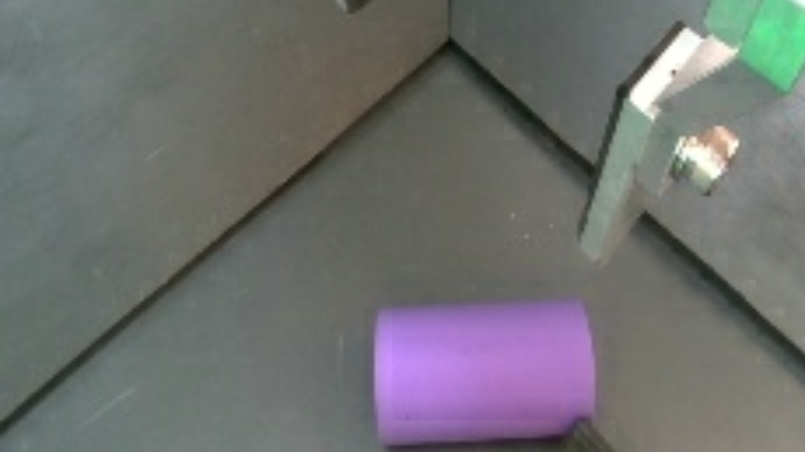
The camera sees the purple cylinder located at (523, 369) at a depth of 24.8 centimetres.
